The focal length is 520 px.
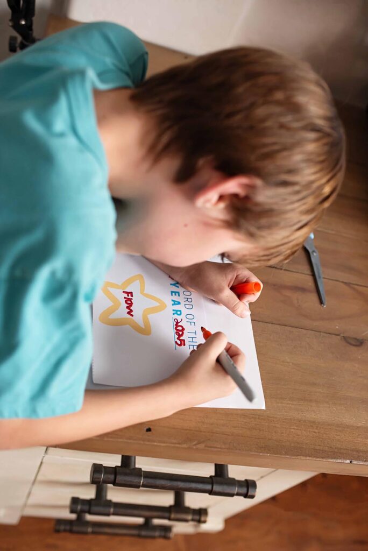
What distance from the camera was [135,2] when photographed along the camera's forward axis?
991 mm

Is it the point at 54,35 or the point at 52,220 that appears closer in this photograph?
the point at 52,220

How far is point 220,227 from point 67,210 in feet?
0.56

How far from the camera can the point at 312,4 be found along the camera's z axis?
1.07 meters

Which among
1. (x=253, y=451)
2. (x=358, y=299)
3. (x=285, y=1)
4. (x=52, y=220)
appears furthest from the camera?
(x=285, y=1)

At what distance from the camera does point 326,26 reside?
111 cm

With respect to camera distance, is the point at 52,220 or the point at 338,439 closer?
the point at 52,220

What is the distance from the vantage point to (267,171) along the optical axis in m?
0.49

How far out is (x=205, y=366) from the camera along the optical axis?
25.1 inches

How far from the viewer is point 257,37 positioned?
3.68ft

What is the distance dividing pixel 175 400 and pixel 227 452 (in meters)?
0.10

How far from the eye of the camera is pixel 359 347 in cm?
81

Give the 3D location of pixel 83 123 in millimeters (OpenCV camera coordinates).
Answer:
(-87, -132, 450)

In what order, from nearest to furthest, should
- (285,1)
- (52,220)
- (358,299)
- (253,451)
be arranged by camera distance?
1. (52,220)
2. (253,451)
3. (358,299)
4. (285,1)

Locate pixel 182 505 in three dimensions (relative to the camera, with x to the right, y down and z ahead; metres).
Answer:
(0.00, 0.39, 0.88)

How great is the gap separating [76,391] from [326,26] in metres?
0.96

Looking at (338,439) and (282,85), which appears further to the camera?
(338,439)

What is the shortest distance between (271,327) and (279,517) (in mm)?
817

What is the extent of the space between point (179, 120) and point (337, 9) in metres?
0.79

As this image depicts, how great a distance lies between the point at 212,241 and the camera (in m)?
0.57

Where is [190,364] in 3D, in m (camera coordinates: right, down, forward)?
(0.01, 0.11, 0.64)

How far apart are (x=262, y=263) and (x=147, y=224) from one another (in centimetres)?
18

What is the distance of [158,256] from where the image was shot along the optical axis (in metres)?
0.59
